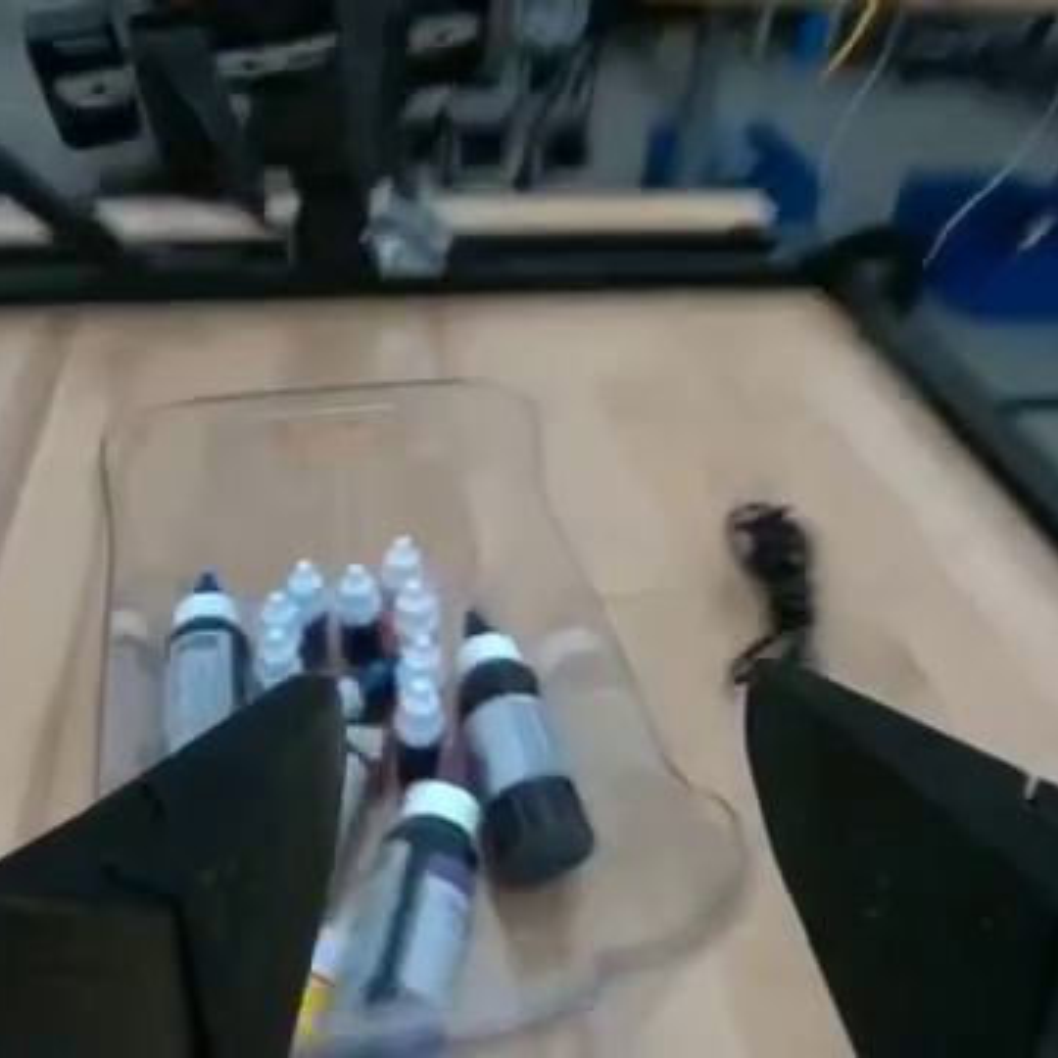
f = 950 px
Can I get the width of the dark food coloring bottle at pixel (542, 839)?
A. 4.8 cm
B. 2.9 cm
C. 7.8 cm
B
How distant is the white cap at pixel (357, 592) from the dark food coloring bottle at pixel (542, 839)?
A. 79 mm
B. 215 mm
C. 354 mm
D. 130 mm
D
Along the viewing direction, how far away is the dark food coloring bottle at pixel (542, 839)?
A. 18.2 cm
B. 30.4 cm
B
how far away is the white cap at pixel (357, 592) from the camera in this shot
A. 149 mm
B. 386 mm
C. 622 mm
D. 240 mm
B
